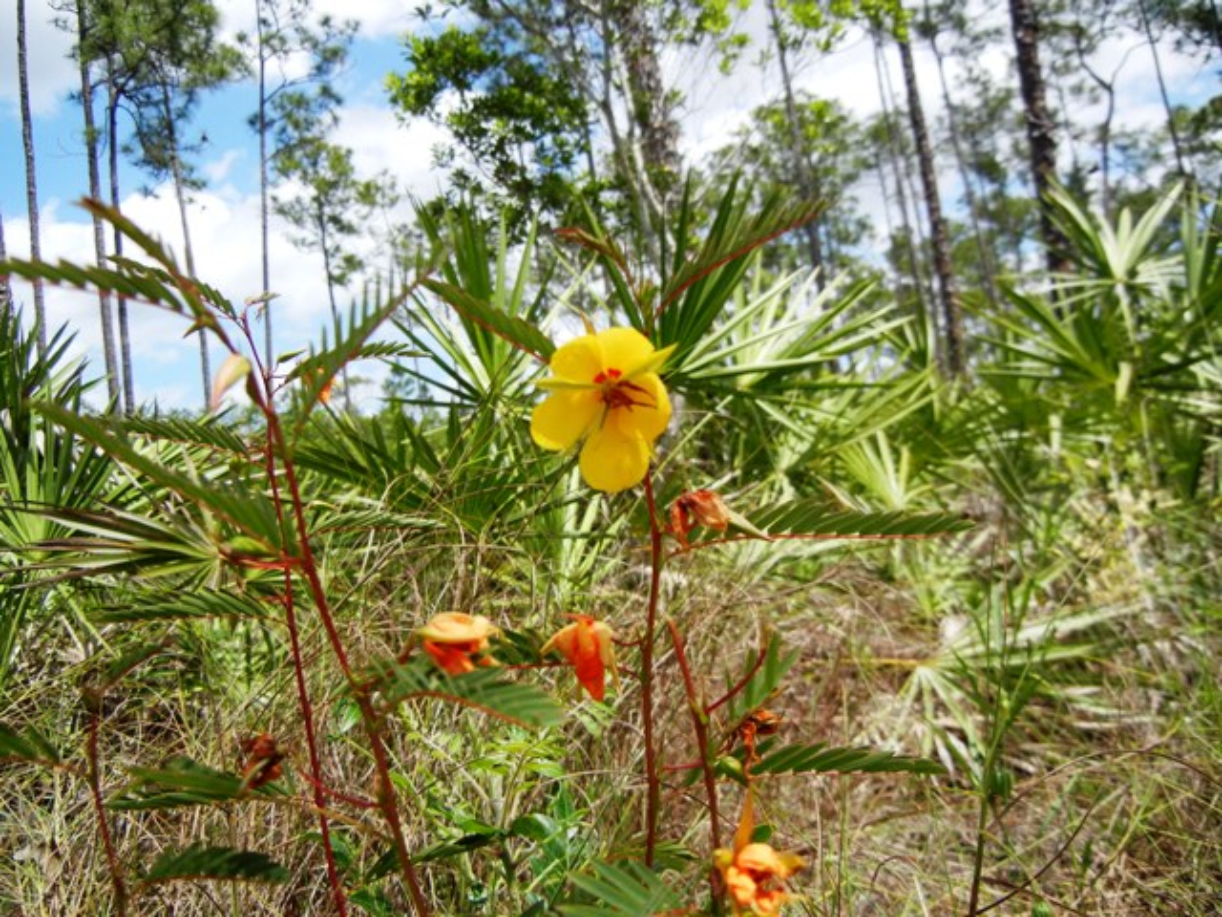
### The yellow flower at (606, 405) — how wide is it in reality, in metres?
roughly 0.031 metres

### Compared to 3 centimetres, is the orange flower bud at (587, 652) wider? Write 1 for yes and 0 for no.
0

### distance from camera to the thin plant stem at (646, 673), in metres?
About 0.244 metres.

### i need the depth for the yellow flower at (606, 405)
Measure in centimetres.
Around 25.8 centimetres.

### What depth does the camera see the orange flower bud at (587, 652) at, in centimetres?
Maybe 23.4 centimetres.

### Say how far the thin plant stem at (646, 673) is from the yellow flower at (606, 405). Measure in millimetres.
roughly 65 millimetres

